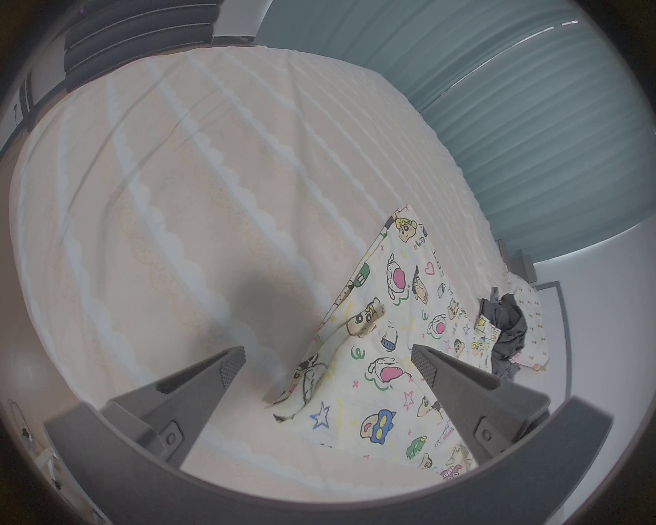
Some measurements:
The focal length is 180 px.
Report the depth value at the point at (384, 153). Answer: Around 0.321 metres.
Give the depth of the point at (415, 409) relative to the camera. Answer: Around 0.171 metres.
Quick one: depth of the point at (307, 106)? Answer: Around 0.241 metres.
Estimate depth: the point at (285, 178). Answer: Around 0.177 metres.
